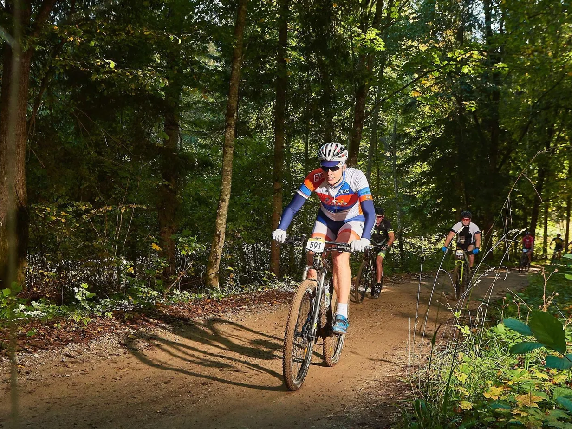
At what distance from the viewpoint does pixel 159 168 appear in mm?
13167

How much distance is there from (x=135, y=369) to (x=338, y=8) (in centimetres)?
1188

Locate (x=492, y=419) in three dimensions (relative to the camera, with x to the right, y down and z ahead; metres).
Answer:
(1.44, 1.43, 3.10)

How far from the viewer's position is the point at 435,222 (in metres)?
24.7

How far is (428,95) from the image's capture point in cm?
1873

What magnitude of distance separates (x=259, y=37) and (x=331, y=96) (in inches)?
134

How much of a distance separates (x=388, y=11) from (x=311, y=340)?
16.3 metres

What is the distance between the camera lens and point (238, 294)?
1023cm

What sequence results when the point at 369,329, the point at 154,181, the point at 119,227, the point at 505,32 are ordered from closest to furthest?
the point at 369,329
the point at 119,227
the point at 154,181
the point at 505,32

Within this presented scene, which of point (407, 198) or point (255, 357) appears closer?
point (255, 357)

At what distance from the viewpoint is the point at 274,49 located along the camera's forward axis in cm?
1441

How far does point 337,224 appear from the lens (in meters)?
6.05

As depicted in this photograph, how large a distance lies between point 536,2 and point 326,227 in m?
13.0

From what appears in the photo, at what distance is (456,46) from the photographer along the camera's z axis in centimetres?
1861

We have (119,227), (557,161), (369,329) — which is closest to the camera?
(369,329)

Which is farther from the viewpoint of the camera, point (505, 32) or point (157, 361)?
point (505, 32)

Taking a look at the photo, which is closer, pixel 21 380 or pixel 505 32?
pixel 21 380

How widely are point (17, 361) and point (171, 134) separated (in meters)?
9.81

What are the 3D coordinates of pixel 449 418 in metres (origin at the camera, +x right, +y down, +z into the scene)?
(1.24, 1.54, 3.40)

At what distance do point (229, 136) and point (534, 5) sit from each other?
35.7ft

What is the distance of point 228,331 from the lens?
740cm

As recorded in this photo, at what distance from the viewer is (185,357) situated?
603 cm

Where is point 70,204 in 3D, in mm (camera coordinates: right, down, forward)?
(-4950, -229, 10648)
